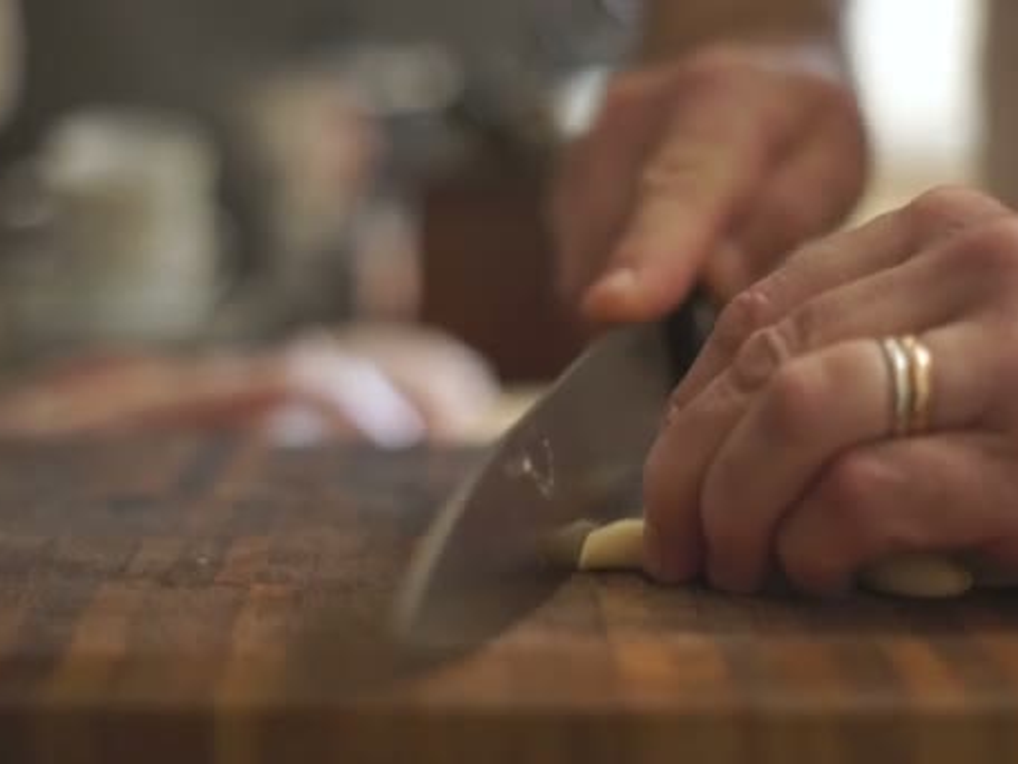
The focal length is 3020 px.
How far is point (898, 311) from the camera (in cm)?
65.9
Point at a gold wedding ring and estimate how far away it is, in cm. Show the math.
Position in the image: (909, 383)
Endpoints: (905, 336), (911, 434)
Size in pixels = √((911 − 905)² + (434 − 336)²) = 98 px
Real size ≈ 2.1 cm
Distance = focal length × real size / size in pixels = 3020 × 2.1 / 98 = 64.7 cm
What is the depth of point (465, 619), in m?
0.635
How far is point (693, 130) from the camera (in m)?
0.866
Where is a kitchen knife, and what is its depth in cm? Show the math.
Position in the image: (545, 485)
Endpoints: (411, 646), (702, 298)
Size in pixels = √((702 − 411)² + (646 − 298)²) = 454 px
Real size ≈ 10.6 cm
Distance = focal length × real size / size in pixels = 3020 × 10.6 / 454 = 70.5 cm
